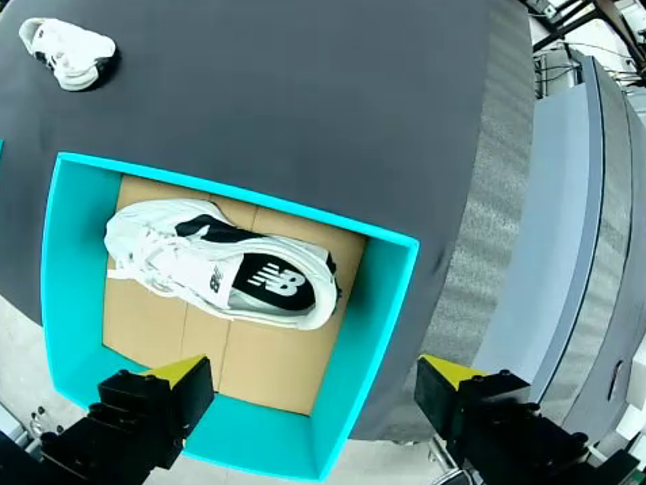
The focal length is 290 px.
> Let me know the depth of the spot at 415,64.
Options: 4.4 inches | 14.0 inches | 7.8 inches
14.0 inches
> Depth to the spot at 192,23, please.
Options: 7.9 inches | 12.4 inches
12.4 inches
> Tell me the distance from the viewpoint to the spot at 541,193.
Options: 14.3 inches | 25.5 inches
25.5 inches
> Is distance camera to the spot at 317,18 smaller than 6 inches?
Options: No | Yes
No
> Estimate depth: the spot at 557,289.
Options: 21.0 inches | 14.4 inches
21.0 inches
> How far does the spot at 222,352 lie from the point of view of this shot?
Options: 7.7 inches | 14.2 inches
14.2 inches
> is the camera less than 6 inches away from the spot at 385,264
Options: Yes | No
No
